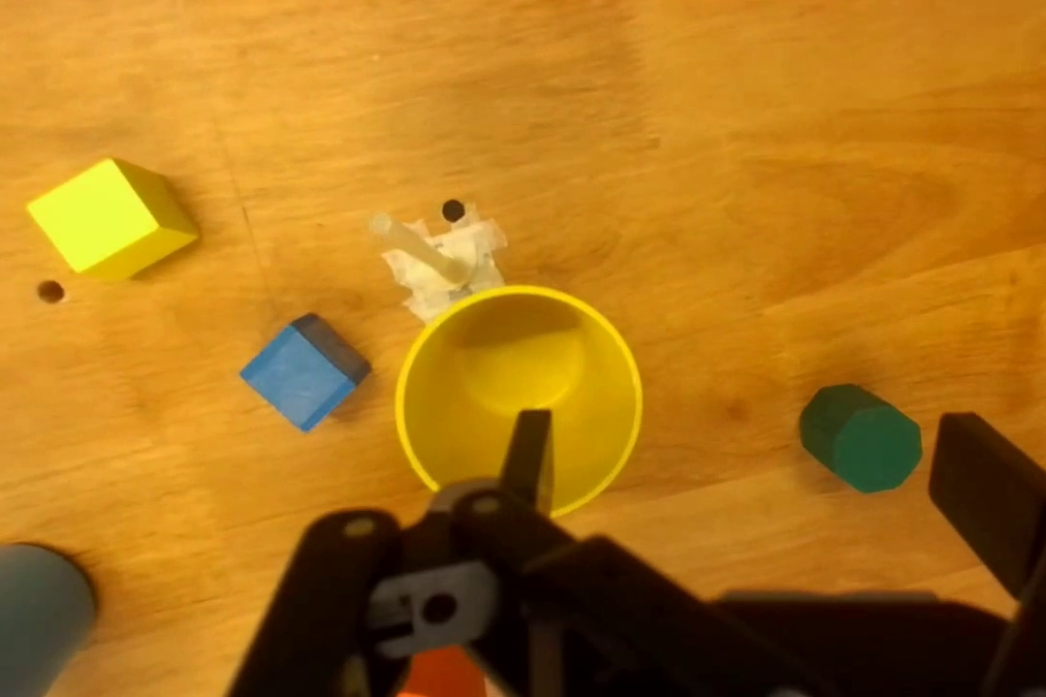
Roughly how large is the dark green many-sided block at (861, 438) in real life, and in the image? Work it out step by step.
Real size ≈ 5.0 cm
Edges: (811, 400), (910, 474)
Size in the image = √((910 − 811)² + (474 − 400)²) = 124 px
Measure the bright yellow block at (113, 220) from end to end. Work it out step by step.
Real size ≈ 4.0 cm
Edges: (85, 172), (141, 269)
Size in the image = √((141 − 85)² + (269 − 172)²) = 112 px
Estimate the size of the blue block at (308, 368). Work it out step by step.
Real size ≈ 3.6 cm
Edges: (273, 404), (340, 337)
Size in the image = √((340 − 273)² + (404 − 337)²) = 95 px
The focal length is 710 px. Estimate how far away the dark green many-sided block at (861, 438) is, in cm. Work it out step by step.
Distance from the camera = focal length × real size / size in the image = 710 × 5.0 / 124 = 28.6 cm
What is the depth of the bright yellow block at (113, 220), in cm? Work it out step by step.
Distance from the camera = focal length × real size / size in the image = 710 × 4.0 / 112 = 25.4 cm
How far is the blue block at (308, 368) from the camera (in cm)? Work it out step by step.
Distance from the camera = focal length × real size / size in the image = 710 × 3.6 / 95 = 26.9 cm
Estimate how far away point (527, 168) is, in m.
0.29
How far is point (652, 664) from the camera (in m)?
0.08
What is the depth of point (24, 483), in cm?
29.3
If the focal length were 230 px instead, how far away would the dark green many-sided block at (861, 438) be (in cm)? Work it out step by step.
Distance from the camera = focal length × real size / size in the image = 230 × 5.0 / 124 = 9.3 cm
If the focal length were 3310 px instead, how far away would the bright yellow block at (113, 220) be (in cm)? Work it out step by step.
Distance from the camera = focal length × real size / size in the image = 3310 × 4.0 / 112 = 118.2 cm
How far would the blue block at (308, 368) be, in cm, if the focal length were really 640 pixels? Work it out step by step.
Distance from the camera = focal length × real size / size in the image = 640 × 3.6 / 95 = 24.3 cm
